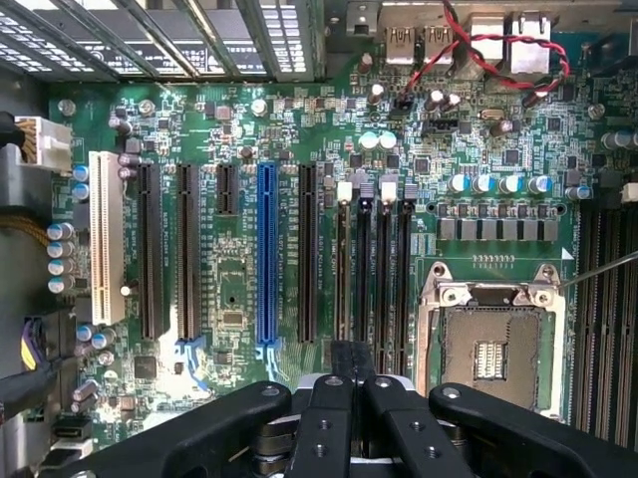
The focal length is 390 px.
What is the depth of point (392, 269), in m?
0.202
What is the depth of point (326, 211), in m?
0.203
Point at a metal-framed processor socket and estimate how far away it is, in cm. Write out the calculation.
Location: (494, 350)
Opposite edges: (415, 336), (563, 340)
Size in the image = √((563 − 415)² + (340 − 336)²) = 148 px
Actual size ≈ 7.7 cm
Distance = focal length × actual size / size in the image = 390 × 7.7 / 148 = 20.3 cm
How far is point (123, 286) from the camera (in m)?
0.200
